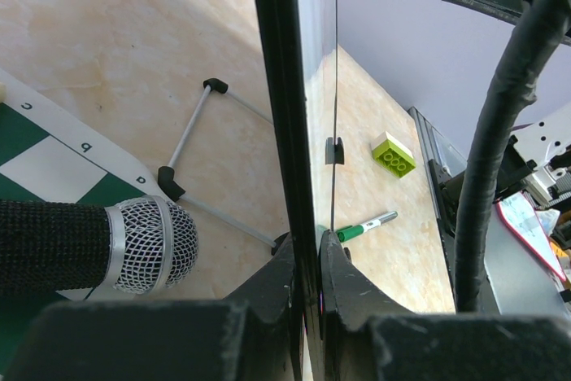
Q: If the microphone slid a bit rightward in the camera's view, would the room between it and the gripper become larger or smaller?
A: smaller
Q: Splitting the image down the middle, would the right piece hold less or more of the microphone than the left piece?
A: less
